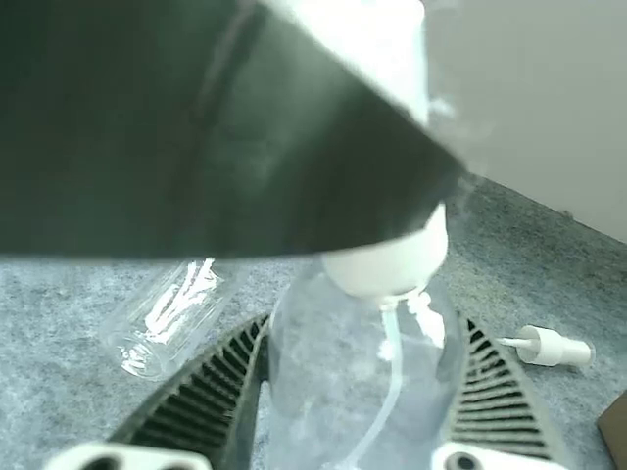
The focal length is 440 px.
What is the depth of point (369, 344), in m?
0.091
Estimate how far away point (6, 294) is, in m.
0.236
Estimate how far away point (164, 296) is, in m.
0.257
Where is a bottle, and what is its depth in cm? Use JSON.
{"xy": [366, 343], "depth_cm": 9.1}
